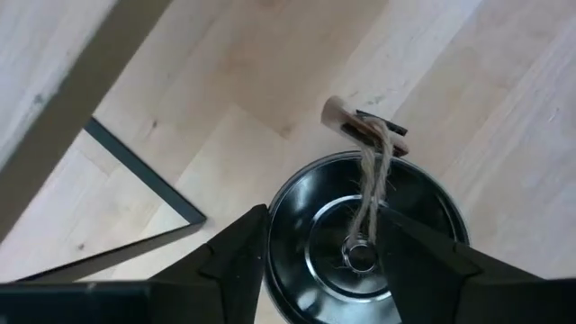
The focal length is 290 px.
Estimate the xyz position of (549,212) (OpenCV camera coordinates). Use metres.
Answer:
(0.141, 0.026, 0.157)

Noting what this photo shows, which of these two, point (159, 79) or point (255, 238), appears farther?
point (159, 79)

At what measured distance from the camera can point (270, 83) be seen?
0.175 meters

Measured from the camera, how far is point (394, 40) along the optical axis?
0.529ft

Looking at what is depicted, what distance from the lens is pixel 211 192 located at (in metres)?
0.190

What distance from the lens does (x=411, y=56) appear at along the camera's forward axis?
16.1 centimetres

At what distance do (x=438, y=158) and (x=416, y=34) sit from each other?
70mm

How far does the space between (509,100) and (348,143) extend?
88mm

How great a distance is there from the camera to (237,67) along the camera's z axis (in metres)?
0.178

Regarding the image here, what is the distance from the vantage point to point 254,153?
182 mm

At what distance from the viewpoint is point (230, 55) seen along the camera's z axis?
0.582 feet

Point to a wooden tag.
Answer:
(336, 112)

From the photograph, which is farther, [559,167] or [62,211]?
[62,211]

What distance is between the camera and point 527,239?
161 mm

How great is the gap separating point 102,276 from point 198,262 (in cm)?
19.5

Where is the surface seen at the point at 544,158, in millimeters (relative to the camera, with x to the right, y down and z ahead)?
(136, -4, 155)

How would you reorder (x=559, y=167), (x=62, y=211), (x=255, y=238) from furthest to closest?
(x=62, y=211) → (x=559, y=167) → (x=255, y=238)
